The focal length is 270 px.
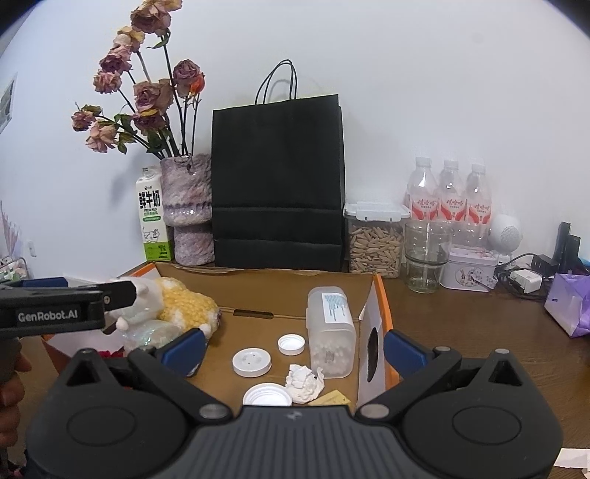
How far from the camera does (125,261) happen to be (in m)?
0.79

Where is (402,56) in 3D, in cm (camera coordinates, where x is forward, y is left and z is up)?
(42.0, -22.4, 44.1)

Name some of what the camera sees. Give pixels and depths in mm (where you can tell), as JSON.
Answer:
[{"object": "crumpled tissue", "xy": [304, 381], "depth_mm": 229}, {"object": "glass", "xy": [424, 258]}, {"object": "open cardboard box", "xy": [273, 290], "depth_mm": 362}, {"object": "tin", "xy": [468, 273], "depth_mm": 418}, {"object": "purple pouch", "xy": [569, 305]}, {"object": "clear plastic jar", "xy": [331, 333]}]

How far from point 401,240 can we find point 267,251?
9.72 inches

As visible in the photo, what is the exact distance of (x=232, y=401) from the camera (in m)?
0.23

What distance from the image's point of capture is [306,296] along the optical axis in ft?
1.16

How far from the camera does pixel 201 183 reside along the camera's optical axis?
20.71 inches

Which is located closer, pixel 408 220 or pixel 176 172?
pixel 408 220

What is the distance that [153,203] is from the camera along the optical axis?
574 mm

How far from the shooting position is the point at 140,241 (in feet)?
2.44

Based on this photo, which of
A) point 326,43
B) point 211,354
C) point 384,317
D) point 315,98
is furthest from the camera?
point 326,43

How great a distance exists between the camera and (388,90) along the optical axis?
0.46 meters

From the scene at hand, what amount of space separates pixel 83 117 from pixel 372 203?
702 mm

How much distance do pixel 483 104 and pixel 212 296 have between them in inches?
25.79

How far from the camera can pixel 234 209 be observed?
51.2 centimetres

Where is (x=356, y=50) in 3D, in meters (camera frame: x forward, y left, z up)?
(0.439, -0.128, 0.459)

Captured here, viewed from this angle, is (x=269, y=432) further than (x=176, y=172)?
No

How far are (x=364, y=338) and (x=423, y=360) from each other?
204 millimetres
